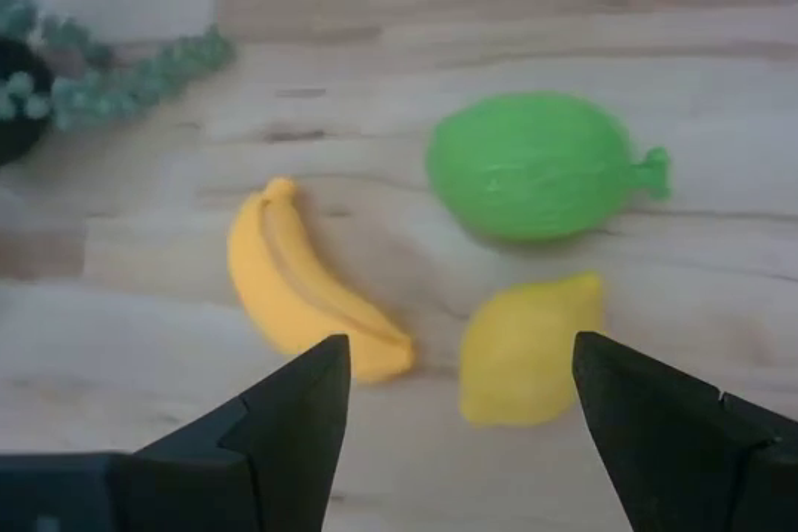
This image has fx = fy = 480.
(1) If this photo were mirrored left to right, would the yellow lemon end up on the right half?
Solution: No.
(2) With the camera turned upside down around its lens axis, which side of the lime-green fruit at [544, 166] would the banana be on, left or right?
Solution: Right.
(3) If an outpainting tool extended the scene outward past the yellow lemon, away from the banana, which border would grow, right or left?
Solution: Right.
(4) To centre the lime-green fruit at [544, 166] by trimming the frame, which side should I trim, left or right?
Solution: Left.
